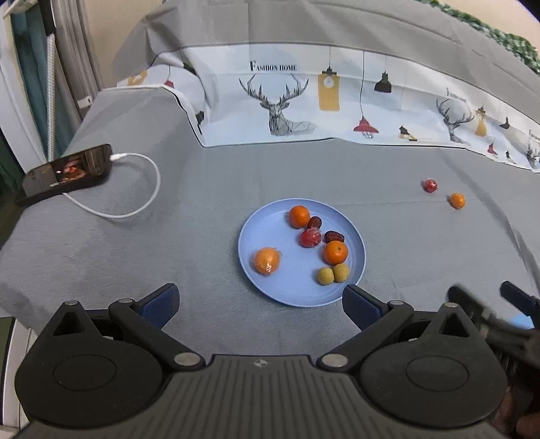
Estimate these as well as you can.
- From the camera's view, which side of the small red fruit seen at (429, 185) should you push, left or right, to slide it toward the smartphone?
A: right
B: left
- A
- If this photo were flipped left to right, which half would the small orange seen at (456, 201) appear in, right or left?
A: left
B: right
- A
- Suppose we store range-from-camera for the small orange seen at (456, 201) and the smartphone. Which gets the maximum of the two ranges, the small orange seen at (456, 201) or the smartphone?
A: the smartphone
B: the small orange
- B
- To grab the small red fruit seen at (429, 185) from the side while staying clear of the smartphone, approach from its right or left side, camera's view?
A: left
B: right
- B
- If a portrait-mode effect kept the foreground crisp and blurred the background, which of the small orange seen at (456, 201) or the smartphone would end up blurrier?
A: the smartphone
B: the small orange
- B
